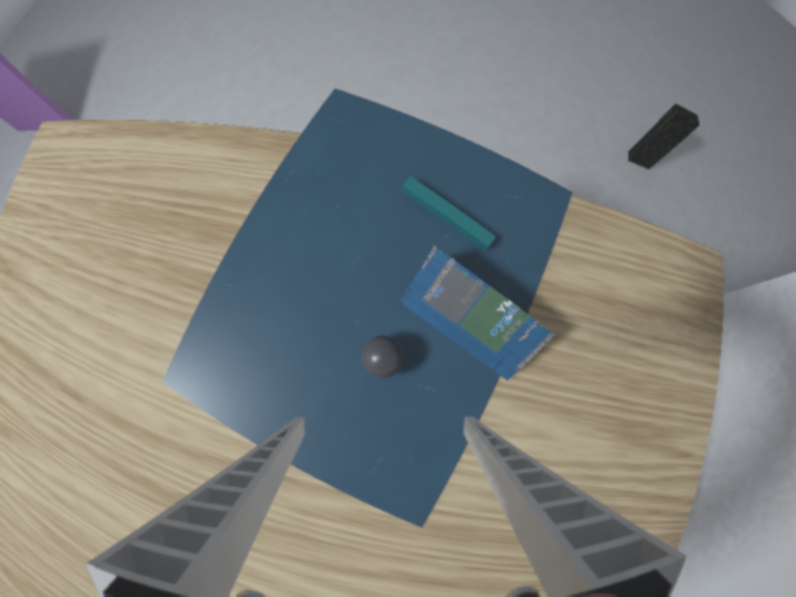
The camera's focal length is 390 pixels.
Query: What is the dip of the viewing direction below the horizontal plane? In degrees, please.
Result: 80°
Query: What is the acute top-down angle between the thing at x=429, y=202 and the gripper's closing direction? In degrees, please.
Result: 38°
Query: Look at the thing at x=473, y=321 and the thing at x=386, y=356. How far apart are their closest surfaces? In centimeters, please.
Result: 4 cm
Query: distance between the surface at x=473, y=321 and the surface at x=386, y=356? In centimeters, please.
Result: 9 cm
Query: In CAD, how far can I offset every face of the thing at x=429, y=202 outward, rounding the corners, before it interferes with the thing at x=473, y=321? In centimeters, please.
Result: 5 cm
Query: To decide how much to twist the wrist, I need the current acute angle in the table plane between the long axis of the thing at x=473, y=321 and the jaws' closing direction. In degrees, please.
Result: 37°
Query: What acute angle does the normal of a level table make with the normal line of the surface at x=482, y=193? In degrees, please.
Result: 0°
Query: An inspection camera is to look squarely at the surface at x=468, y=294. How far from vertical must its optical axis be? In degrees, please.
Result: 45°
